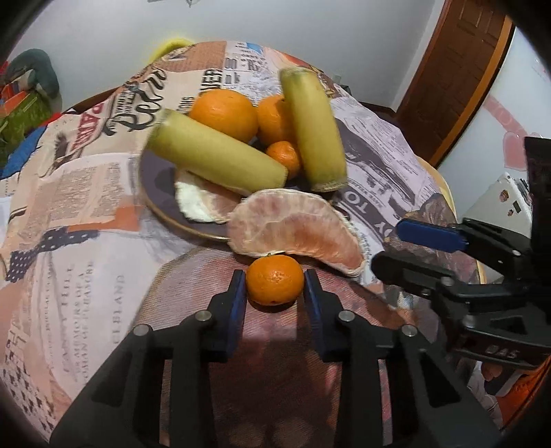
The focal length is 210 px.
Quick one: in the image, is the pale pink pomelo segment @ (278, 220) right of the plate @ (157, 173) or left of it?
Right
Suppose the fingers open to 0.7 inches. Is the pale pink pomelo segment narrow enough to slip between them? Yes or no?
No
